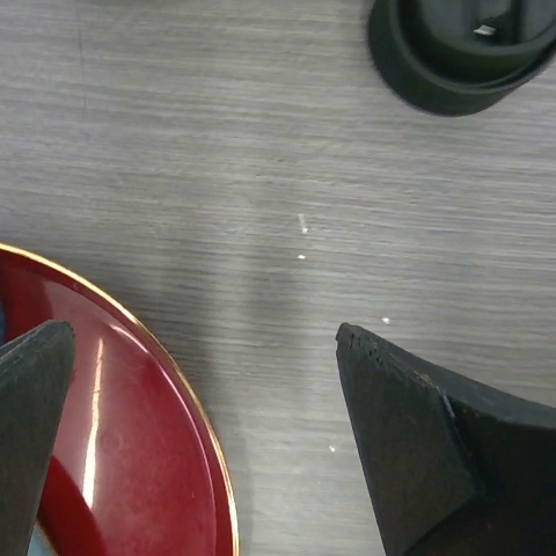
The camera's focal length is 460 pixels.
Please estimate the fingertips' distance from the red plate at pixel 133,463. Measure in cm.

11.6 cm

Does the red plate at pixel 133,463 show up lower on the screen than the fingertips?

yes

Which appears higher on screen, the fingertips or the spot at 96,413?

the fingertips

